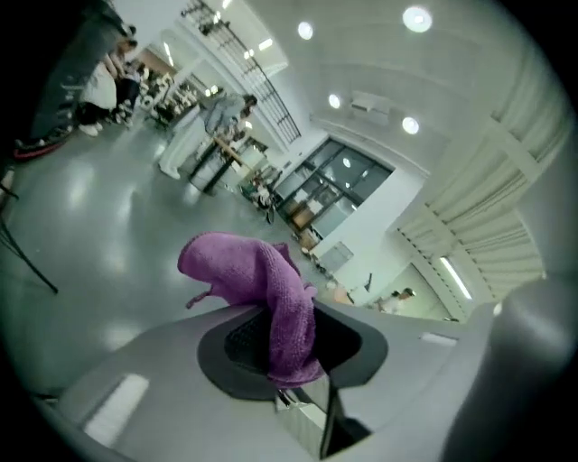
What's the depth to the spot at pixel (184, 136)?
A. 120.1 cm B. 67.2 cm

A

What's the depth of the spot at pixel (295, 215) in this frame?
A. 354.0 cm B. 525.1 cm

B

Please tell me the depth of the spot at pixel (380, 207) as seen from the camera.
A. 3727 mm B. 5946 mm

A

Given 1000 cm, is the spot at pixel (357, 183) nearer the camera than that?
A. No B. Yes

B

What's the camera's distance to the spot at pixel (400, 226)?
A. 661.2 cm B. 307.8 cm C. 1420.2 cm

B

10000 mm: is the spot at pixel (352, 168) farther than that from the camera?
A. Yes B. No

B

